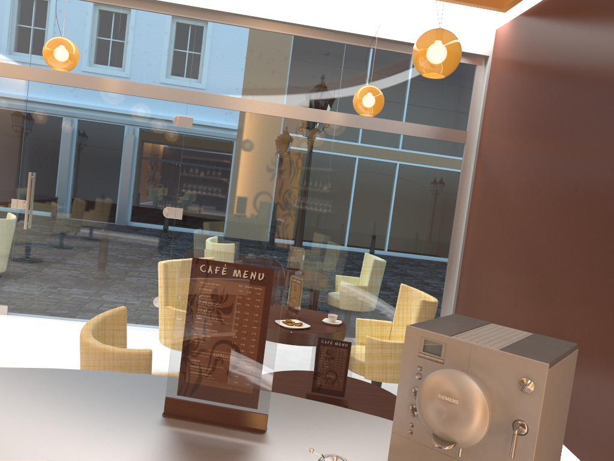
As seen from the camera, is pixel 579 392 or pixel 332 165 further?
pixel 332 165

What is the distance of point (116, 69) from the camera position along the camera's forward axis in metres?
5.65

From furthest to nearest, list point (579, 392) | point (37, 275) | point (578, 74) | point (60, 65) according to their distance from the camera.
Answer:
point (37, 275)
point (60, 65)
point (578, 74)
point (579, 392)

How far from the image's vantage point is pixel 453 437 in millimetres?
927

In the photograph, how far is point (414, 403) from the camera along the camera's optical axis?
1051 mm

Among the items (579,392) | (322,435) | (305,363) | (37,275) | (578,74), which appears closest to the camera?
(322,435)

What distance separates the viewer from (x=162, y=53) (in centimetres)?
570

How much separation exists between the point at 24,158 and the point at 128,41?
1.65 meters

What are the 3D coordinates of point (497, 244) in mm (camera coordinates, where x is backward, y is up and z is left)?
(-5381, -137, -1933)

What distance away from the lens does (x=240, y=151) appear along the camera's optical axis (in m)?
5.87

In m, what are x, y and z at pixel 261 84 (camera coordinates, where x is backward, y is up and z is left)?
(-5.85, 1.60, 0.50)

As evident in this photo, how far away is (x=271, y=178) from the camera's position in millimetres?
5939

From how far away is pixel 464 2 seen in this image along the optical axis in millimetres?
5508

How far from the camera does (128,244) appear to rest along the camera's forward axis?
5811 mm

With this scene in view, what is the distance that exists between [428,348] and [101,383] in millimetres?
907

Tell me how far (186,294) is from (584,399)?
3445 mm

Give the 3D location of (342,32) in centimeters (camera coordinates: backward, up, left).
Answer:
(-587, 218, -39)

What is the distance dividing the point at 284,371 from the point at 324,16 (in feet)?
13.8

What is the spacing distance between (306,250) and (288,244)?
208mm

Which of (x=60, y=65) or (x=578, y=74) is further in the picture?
(x=60, y=65)

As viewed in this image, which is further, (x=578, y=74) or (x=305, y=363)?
(x=305, y=363)

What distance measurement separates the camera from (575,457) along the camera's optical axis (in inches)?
153

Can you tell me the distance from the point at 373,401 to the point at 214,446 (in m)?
1.68
